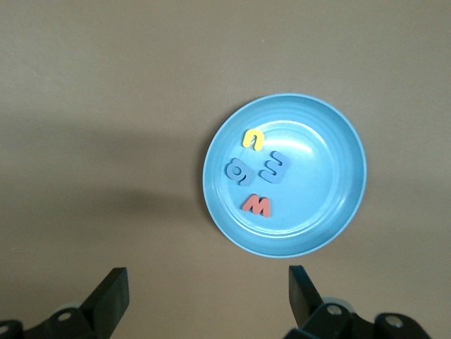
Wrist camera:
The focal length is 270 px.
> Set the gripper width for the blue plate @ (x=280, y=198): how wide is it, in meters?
0.196 meters
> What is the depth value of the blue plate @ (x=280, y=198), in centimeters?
34.6 centimeters
